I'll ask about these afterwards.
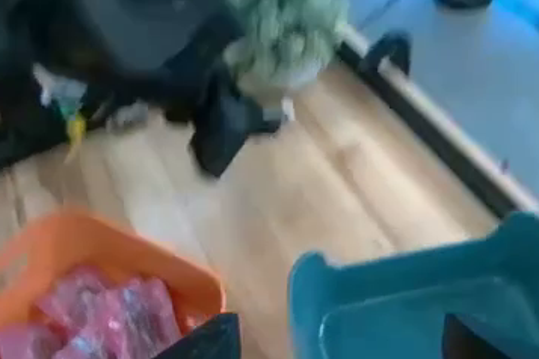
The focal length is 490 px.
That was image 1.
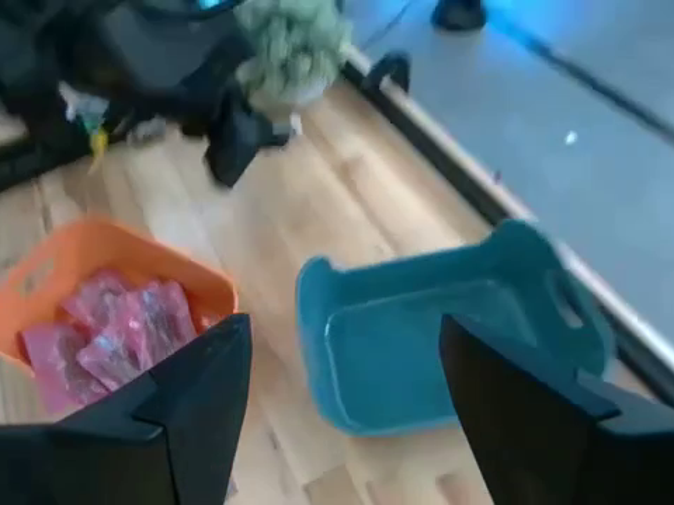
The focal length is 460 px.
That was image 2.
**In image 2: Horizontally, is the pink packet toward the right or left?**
Left

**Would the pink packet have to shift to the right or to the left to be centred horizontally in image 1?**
Right

